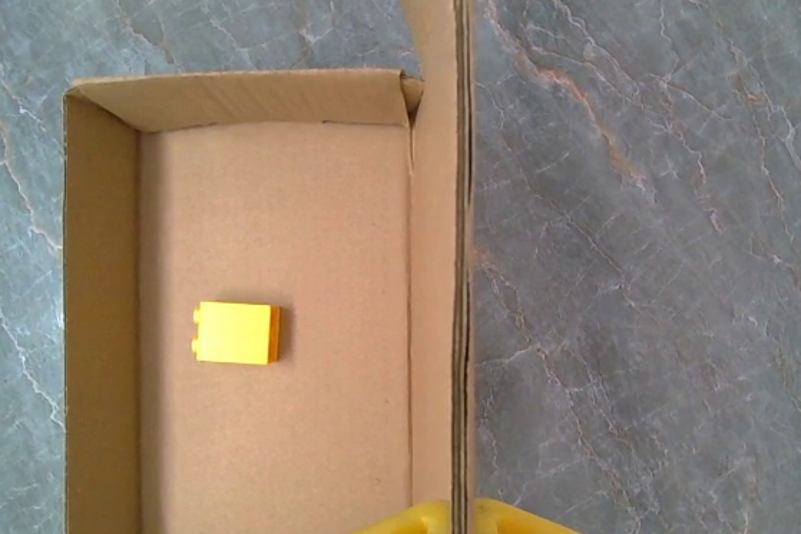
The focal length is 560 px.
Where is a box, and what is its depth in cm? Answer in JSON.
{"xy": [301, 192], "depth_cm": 30.7}
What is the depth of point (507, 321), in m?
0.322
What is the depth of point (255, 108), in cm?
29.0
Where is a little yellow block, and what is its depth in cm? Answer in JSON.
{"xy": [237, 332], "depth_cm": 29.5}
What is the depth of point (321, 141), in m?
0.306
